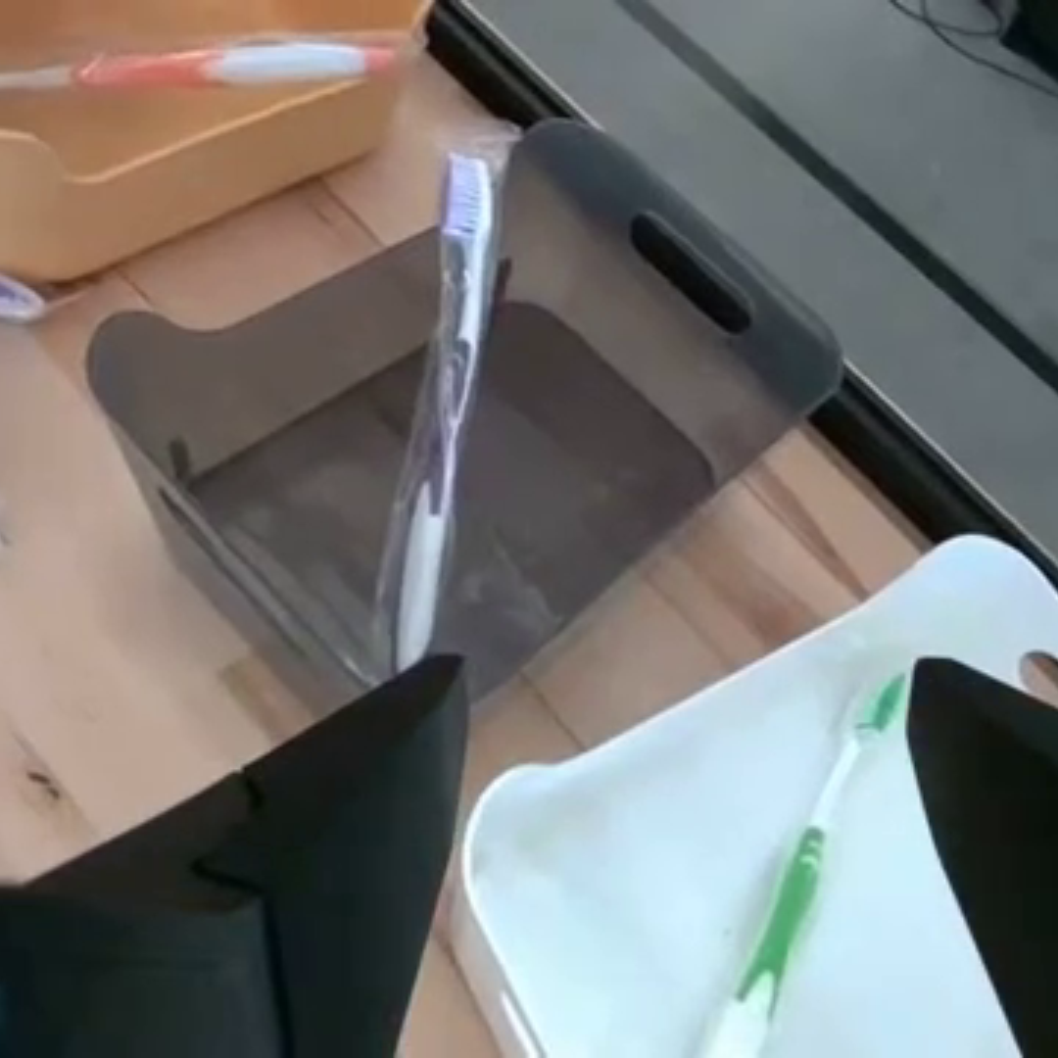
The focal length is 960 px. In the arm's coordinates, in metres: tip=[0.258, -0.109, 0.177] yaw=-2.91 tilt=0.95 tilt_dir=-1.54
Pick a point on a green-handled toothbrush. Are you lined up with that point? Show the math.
Green-handled toothbrush: pixel (806, 856)
Going straight down, the gripper lands at: (459, 948)
Error right in the picture ≈ 0.107 m
Error up in the picture ≈ 0.031 m
Picture right, in the arm's axes = (cos(yaw), sin(yaw)) = (cos(-2.91), sin(-2.91)) = (-0.973, -0.230)
Picture up, in the arm's axes = (-sin(yaw), cos(yaw)) = (0.230, -0.973)
Move = error right × picture right + error up × picture up = 0.107 × (-0.973, -0.230) + 0.031 × (0.230, -0.973) = (-0.097, -0.055) m
Target = tip + move = (0.258, -0.109) + (-0.097, -0.055) = (0.161, -0.164) m
Distance to move = √((-0.097)² + (-0.055)²) = 0.112 m
Lined up (within 0.02 m)? 0.112 ≥ 0.02, so no
